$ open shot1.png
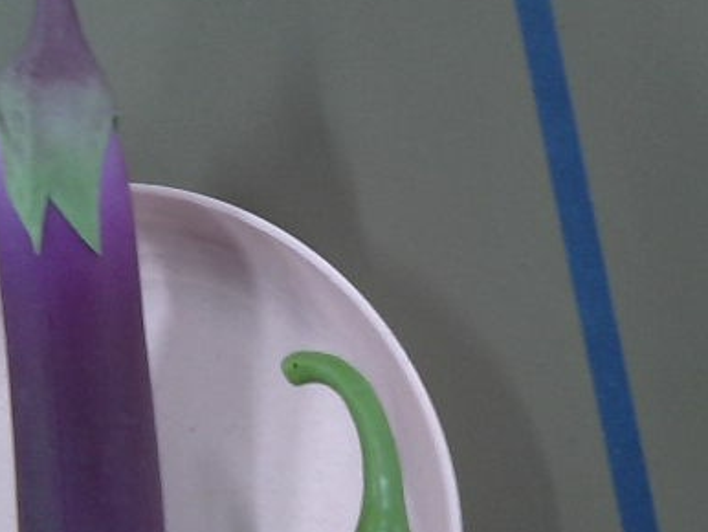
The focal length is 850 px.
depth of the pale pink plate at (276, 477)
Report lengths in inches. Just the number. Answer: 10.3
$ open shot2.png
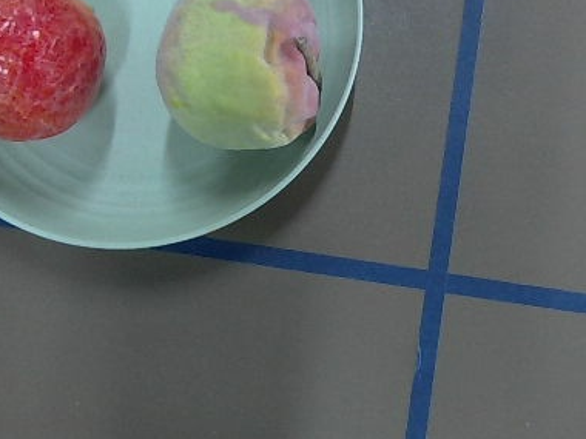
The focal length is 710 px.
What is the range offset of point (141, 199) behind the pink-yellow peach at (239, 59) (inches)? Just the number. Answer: 2.5
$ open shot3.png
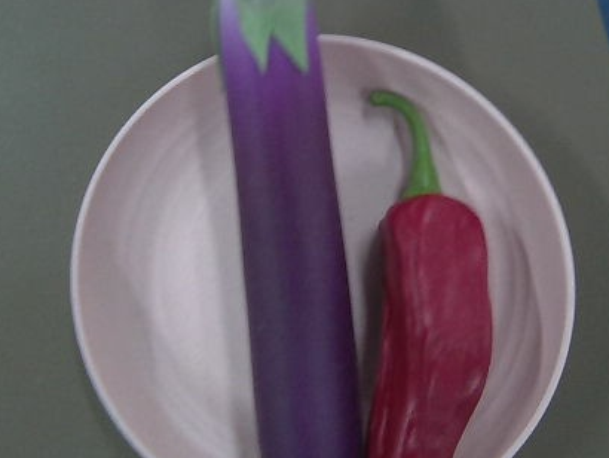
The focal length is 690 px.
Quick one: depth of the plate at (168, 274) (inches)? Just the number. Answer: 11.9
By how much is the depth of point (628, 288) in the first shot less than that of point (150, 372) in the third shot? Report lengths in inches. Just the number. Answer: 2.1
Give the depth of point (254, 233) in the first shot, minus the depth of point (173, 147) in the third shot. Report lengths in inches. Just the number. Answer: -1.9
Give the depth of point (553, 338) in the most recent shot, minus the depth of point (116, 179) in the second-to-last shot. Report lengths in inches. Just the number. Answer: -4.2
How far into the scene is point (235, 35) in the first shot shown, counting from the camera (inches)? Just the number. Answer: 10.5
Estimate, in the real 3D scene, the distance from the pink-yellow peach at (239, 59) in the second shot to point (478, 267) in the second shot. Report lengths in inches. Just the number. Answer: 6.3
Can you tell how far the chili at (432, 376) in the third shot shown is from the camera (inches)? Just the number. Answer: 10.5
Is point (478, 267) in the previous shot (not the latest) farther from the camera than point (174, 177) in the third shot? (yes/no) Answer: Yes
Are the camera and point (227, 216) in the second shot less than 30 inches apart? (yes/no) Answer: Yes
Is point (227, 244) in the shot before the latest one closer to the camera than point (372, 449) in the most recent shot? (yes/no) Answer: No
